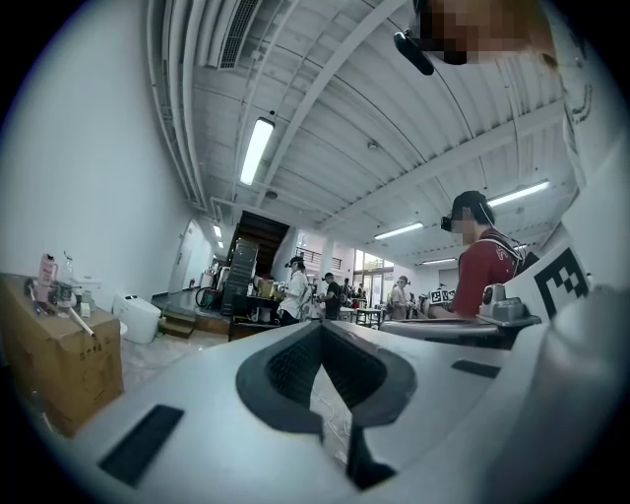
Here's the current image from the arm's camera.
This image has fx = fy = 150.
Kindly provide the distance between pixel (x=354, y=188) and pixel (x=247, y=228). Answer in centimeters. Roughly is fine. approximately 279cm
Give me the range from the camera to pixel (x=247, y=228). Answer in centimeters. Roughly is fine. approximately 363cm
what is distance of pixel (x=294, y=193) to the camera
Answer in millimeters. approximately 2696mm
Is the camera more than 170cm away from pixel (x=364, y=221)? yep
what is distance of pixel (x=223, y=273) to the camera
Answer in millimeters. approximately 3376mm
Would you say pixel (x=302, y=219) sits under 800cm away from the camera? yep
